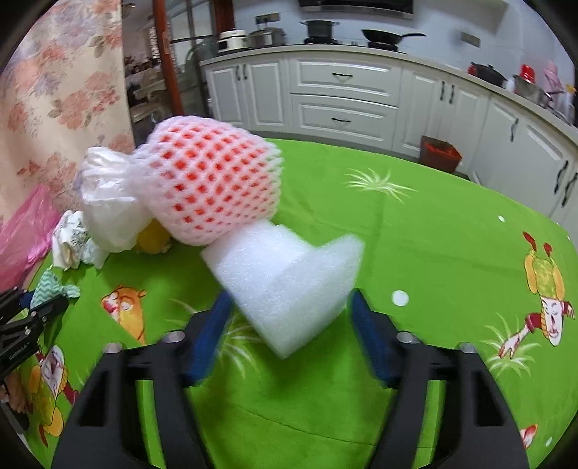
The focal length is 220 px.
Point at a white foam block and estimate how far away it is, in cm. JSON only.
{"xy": [289, 287], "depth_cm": 9.6}
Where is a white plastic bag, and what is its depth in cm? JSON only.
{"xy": [115, 217], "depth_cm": 11.8}
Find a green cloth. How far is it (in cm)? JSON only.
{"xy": [444, 240], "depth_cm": 15.9}
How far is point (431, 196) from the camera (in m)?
0.198
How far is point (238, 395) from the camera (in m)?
0.097
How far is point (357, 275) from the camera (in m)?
0.145
